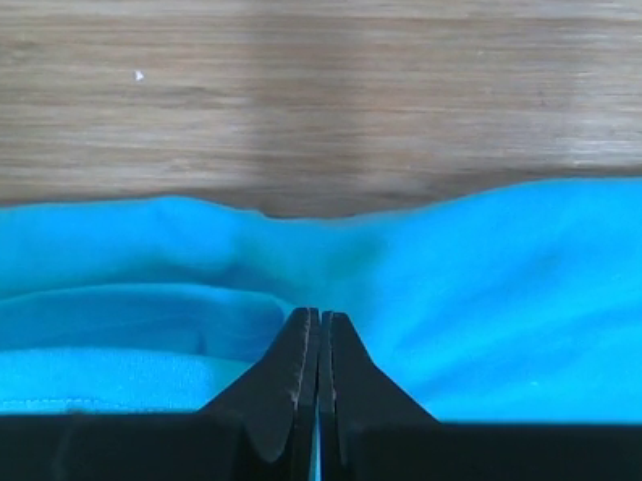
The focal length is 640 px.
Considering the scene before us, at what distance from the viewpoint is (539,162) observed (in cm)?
15.7

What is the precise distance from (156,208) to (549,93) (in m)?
0.10

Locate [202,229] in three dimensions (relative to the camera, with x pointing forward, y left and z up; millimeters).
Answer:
(166, 31, 3)

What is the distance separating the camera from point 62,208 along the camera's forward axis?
0.17 m

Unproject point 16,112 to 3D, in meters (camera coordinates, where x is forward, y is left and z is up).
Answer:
(0.172, 0.082, 0.034)

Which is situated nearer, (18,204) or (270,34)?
(270,34)

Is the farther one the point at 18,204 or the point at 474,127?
the point at 18,204

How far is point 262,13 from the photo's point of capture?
15.6cm

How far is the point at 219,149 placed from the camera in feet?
0.55

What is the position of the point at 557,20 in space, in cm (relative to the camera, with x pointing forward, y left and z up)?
(14.8, -5.5, 5.2)

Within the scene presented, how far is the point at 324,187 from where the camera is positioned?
16.6cm

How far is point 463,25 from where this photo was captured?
151 mm

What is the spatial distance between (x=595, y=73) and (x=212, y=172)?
0.10 metres

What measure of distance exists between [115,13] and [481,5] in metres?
0.09

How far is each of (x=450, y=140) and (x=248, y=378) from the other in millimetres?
87

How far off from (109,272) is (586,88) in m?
0.13

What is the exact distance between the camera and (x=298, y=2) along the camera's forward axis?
0.507ft

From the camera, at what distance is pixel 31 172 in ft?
0.58

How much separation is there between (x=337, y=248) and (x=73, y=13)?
90mm

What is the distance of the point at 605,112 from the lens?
152 millimetres
